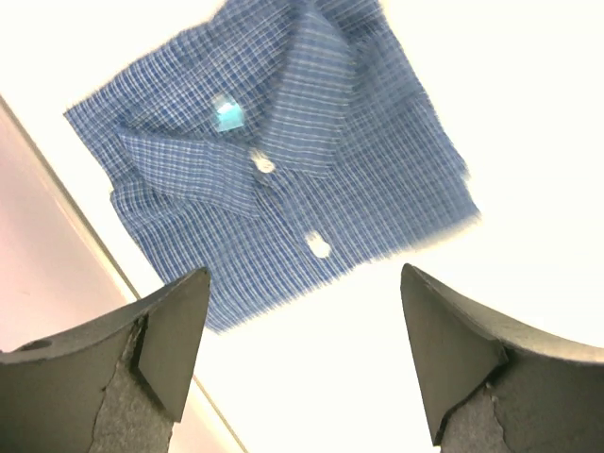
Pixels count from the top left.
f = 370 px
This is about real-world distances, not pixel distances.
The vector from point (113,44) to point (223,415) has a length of 37.0 cm.
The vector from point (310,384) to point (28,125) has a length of 35.1 cm.
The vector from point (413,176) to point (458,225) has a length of 5.8 cm.
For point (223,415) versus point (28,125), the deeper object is point (223,415).
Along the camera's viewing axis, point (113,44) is 29.0 cm out.
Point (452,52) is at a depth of 27.8 cm.
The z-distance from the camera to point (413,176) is 28.7 cm.
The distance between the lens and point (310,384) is 37.5 cm.
